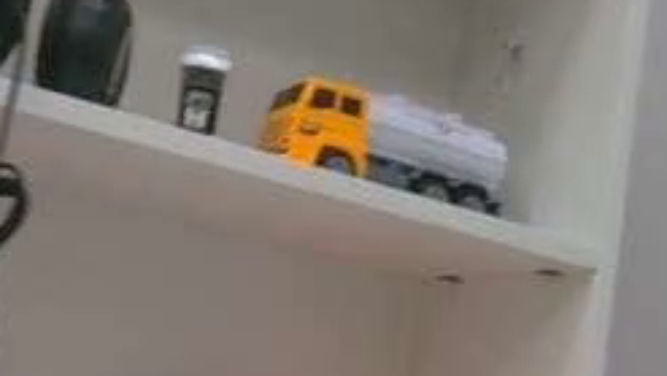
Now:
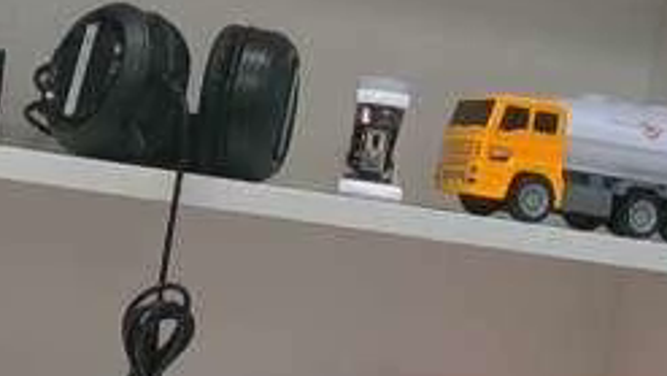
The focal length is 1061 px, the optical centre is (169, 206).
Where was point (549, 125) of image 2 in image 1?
[353, 109]
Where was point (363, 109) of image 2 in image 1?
[189, 72]
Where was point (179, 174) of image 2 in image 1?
[17, 81]
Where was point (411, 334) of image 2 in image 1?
[229, 331]
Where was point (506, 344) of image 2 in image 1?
[317, 350]
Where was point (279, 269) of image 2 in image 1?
[106, 256]
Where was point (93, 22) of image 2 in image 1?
out of view
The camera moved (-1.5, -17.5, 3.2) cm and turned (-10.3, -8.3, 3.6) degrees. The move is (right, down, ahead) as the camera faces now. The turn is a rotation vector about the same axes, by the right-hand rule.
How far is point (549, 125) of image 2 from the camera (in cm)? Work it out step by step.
Same point in image 1: (353, 109)
Lens distortion: small
Corrected for the turn = (353, 109) rotated by (10.3, 8.3, -3.6) degrees = (513, -114)
Shift in y = -114 - 125 = -239 px
Pixels from centre = -114 - 206 = -320 px
Depth = (focal length · move down - pixels from centre · move ahead) / shift = (1061 · (-17.5) - (-320) · 3.2) / (-239) = (-18567.5 - (-1024)) / (-239) = -17543.5 / (-239) = 73.4 cm
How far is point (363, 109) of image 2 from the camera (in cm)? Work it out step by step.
Same point in image 1: (189, 72)
Lens distortion: small
Corrected for the turn = (189, 72) rotated by (10.3, 8.3, -3.6) degrees = (333, -138)
Shift in y = -138 - 109 = -247 px
Pixels from centre = -138 - 206 = -344 px
Depth = (focal length · move down - pixels from centre · move ahead) / shift = (1061 · (-17.5) - (-344) · 3.2) / (-247) = (-18567.5 - (-1100.8)) / (-247) = -17466.7 / (-247) = 70.7 cm
